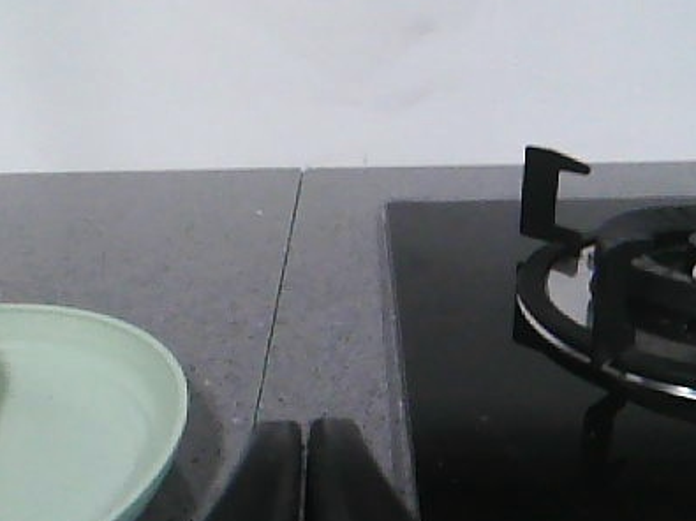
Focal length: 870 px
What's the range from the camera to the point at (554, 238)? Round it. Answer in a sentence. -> The point at (554, 238) sits about 19 in away.
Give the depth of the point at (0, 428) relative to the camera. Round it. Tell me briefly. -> 12 in.
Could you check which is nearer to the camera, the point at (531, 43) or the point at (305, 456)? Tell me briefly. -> Looks like the point at (305, 456).
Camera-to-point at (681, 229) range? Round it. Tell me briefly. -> Depth: 16 in.
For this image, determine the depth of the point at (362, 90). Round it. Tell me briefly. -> Close to 25 in.
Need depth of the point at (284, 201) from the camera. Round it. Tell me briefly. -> Roughly 22 in from the viewpoint.
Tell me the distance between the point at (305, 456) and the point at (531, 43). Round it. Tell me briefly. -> Around 23 in, point to point.
